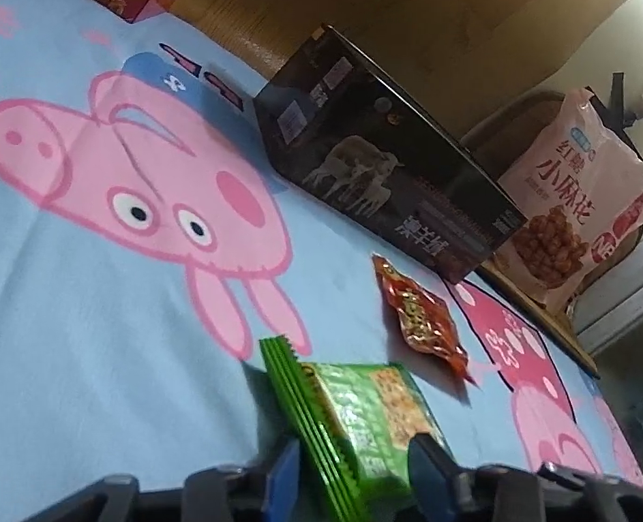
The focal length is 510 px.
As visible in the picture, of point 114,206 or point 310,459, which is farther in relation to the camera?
point 114,206

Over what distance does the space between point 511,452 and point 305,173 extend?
0.707 feet

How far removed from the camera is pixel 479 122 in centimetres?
57.5

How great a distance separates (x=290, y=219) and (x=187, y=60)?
16.3 centimetres

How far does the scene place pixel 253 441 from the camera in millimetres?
152

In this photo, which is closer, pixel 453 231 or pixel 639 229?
pixel 453 231

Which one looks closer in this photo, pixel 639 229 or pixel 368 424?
pixel 368 424

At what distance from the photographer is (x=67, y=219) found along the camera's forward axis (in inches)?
6.24

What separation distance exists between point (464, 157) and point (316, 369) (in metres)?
0.225

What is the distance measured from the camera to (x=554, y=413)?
0.390m

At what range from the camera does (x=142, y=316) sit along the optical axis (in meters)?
0.155

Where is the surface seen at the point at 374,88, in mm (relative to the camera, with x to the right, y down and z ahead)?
(30, -103, 288)

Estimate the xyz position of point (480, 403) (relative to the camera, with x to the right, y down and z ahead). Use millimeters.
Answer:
(97, 87, 292)

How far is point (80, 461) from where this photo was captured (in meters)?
0.108

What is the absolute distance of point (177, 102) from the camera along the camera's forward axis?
280mm

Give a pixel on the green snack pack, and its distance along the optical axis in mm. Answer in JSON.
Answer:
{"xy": [363, 429], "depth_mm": 154}

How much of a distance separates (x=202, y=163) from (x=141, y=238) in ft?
0.277

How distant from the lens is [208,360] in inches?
6.43
